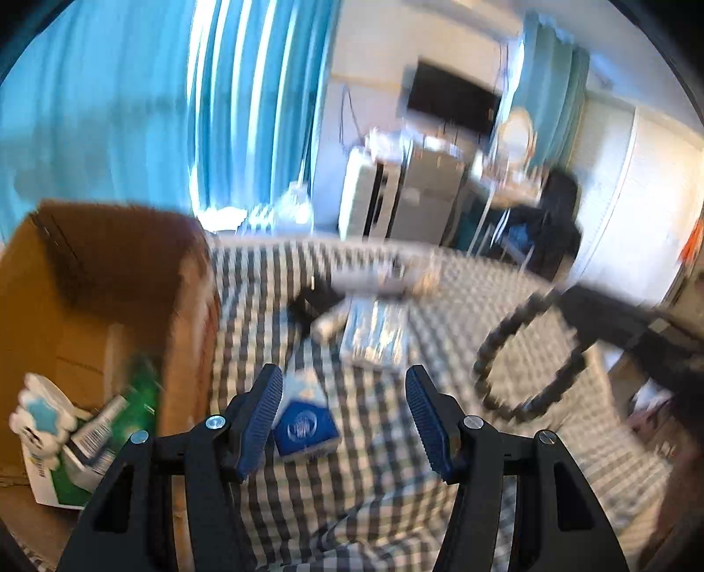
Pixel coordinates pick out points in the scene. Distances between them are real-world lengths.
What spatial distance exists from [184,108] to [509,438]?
6.304 feet

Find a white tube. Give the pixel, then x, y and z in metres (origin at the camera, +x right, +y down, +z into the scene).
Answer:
[328,324], at (-0.018, 0.027, 0.324)

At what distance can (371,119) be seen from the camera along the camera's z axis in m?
1.504

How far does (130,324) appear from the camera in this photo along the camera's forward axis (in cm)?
23.7

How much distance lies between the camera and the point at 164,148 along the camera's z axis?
3.577 feet

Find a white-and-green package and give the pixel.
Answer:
[94, 440]

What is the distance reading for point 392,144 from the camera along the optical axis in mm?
1450

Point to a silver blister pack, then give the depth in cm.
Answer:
(374, 335), 31.3 cm

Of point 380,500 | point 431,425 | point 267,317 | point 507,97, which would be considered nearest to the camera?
point 431,425

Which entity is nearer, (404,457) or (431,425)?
(431,425)

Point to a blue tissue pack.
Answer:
(306,425)

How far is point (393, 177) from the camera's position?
4.729ft

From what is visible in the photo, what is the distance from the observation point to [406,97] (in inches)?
54.61

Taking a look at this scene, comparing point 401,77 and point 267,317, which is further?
point 401,77

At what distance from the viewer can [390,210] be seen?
158.4 cm

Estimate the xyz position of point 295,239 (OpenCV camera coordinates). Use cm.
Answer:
(-8.3, -10.7, 45.3)

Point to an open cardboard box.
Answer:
[101, 299]

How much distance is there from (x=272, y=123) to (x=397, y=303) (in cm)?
169.8

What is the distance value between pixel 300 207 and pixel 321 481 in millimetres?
1399

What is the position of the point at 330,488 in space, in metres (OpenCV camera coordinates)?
(-0.011, 0.167, 0.200)

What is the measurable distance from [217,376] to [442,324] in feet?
0.937

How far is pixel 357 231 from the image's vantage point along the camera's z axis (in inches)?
66.24
